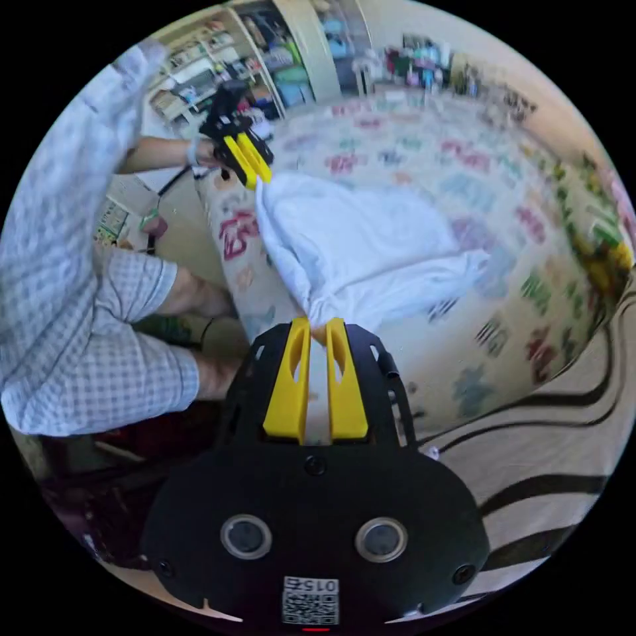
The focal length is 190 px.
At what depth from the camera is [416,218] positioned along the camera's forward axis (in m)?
0.33

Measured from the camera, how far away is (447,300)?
0.29 metres

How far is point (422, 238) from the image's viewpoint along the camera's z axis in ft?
1.04

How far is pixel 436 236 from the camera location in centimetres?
31.5

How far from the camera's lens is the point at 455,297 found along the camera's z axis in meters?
0.29

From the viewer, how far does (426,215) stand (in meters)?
0.33

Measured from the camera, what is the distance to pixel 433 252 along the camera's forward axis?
1.008 ft
